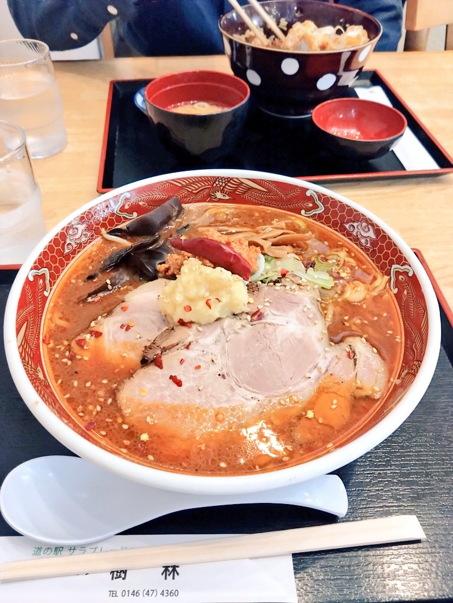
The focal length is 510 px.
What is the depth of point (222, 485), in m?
0.346
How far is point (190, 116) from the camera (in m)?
0.514
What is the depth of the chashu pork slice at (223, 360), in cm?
34.0
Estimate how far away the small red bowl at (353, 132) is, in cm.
56.7
